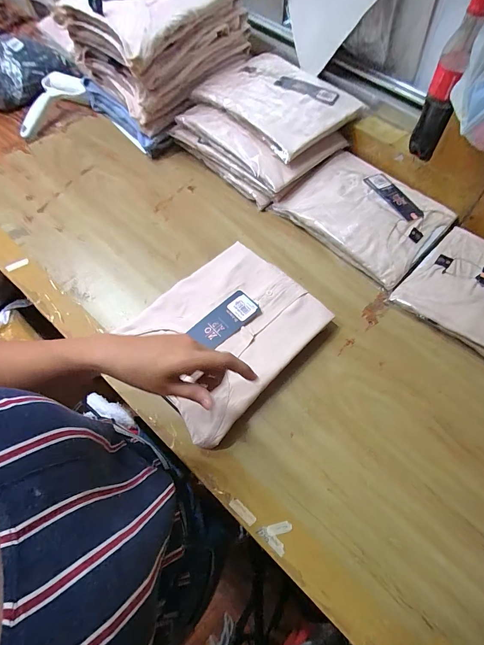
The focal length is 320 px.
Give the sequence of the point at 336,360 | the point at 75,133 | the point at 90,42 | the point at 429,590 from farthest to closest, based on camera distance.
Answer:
the point at 75,133 > the point at 90,42 > the point at 336,360 > the point at 429,590

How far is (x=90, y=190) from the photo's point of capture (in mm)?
664

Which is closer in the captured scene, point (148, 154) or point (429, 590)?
point (429, 590)

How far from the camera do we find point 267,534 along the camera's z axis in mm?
341

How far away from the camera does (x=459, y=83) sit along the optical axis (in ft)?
1.475

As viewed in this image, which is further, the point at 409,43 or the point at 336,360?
the point at 409,43

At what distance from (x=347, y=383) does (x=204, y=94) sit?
23.32 inches

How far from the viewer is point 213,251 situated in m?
0.565

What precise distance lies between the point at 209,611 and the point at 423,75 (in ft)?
4.876

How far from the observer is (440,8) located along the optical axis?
1.733 ft

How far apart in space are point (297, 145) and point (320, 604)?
0.669 meters

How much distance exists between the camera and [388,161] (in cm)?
62.3

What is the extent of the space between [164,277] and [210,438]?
27.7cm

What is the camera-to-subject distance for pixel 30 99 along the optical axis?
843 mm

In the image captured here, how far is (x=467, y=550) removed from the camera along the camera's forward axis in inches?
12.41

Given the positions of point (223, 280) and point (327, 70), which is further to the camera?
point (327, 70)

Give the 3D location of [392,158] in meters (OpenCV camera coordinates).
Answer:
(0.281, -0.292, 0.618)

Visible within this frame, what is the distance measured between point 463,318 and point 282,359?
0.914ft

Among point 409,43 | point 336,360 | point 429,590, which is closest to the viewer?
point 429,590

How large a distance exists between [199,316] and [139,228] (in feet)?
0.772

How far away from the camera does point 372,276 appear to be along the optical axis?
0.523 meters

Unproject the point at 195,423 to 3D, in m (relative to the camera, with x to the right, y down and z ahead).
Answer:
(-0.058, 0.136, 0.402)

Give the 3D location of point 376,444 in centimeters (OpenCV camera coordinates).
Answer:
(17.8, 16.4, 38.6)
